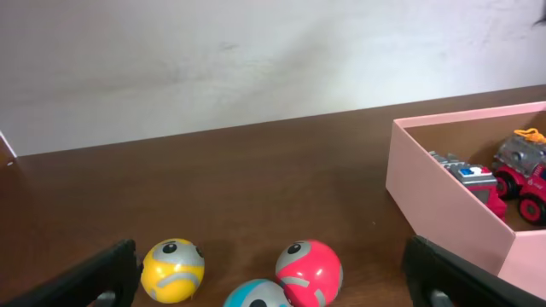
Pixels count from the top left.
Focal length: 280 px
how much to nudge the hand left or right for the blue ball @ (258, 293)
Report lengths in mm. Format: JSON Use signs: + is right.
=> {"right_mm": -11}
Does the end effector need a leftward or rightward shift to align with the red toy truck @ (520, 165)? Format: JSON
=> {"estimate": "right"}
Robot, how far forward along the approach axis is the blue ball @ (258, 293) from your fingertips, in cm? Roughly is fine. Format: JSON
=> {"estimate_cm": 7}
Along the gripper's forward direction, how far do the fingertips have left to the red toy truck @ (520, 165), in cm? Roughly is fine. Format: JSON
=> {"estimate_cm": 20}
